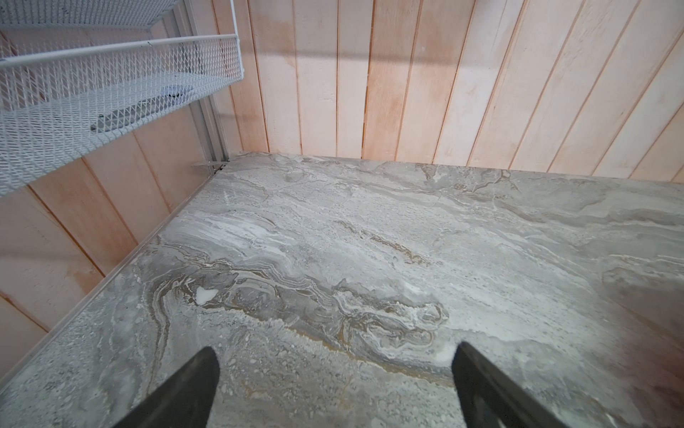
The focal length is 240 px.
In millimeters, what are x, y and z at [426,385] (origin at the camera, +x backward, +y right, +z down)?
(-176, 67, 113)

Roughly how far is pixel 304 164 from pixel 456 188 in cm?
25.7

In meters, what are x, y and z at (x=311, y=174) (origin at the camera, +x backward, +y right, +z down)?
(-0.407, -0.040, -0.072)

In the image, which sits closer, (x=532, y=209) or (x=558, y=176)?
(x=532, y=209)

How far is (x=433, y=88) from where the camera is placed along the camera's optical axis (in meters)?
0.399

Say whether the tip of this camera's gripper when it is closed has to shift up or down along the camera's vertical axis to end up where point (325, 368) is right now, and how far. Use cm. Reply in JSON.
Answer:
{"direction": "down", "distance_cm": 5.5}

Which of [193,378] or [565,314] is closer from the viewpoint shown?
[193,378]

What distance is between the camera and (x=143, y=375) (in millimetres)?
180

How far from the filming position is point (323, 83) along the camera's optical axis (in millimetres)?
412

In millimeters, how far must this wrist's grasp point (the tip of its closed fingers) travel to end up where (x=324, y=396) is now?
102

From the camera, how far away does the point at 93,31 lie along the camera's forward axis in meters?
0.249

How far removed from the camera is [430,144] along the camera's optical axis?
449mm

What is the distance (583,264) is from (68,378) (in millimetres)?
485

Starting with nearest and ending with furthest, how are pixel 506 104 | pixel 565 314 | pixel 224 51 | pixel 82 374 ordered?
pixel 82 374 → pixel 565 314 → pixel 224 51 → pixel 506 104

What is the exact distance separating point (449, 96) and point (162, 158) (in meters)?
0.472

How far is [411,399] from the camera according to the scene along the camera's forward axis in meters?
0.170

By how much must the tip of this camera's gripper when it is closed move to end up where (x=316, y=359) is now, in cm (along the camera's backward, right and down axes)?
(-9.5, -1.4, 5.1)

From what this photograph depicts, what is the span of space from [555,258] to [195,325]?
1.246 ft

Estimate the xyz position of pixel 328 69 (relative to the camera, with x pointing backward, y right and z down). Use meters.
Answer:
(-0.399, -0.012, -0.235)

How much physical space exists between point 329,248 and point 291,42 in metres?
0.321

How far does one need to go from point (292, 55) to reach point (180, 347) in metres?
0.406

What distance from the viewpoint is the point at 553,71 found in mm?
369

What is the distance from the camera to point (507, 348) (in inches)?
7.74

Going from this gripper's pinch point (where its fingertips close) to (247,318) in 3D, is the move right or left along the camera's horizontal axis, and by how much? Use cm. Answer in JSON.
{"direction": "left", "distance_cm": 7.7}

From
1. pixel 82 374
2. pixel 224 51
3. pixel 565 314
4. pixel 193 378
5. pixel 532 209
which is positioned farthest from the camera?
pixel 532 209

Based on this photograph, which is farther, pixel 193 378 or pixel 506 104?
pixel 506 104

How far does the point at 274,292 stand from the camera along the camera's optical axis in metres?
0.235
